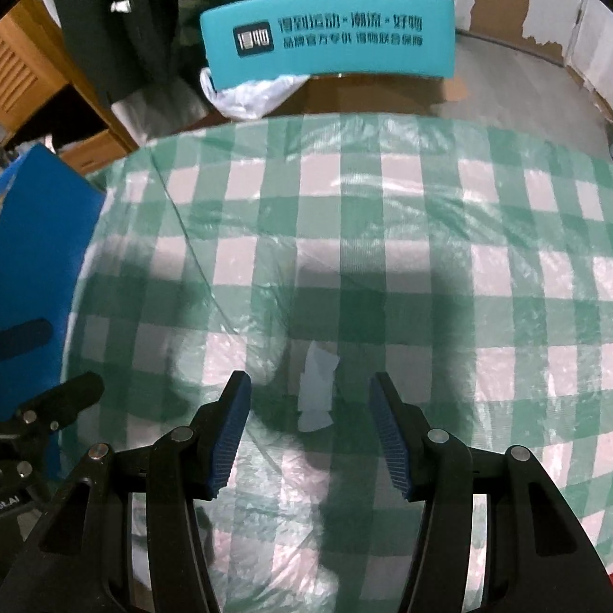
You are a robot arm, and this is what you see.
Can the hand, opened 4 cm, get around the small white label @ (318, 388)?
yep
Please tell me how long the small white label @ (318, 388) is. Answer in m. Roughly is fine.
around 0.05 m
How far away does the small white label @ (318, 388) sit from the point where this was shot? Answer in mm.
Around 172 mm.
